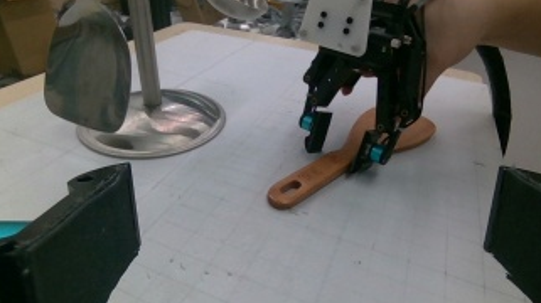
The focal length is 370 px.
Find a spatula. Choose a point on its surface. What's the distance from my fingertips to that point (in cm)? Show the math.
Where the fingertips would meet: at (306, 182), depth ≈ 11.4 cm
Spatula: at (86, 83), depth ≈ 28.8 cm
Ahead = object depth - fingertip depth = 28.8 - 11.4 = 17.4 cm
Right of the fingertips ≈ -15.8 cm
Down from the fingertips ≈ -6.7 cm
Total distance = √(ahead² + right² + down²) = √(17.4² + (-15.8)² + (-6.7)²) = 24.4 cm
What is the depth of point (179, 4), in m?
2.501
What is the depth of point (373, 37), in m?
0.265
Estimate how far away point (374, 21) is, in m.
0.269
